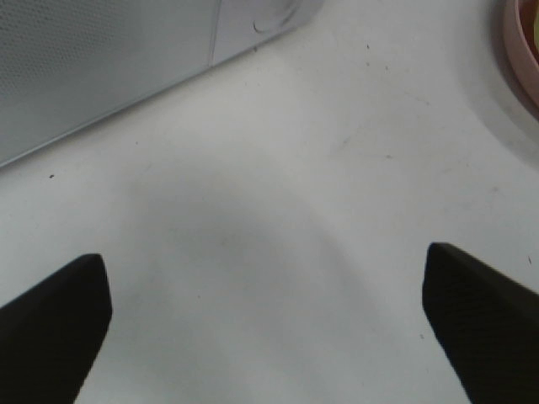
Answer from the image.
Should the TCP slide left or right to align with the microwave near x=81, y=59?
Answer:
left
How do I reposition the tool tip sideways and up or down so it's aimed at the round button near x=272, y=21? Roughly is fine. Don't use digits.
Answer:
one centimetre right, seven centimetres up
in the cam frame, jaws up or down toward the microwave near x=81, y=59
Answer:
up
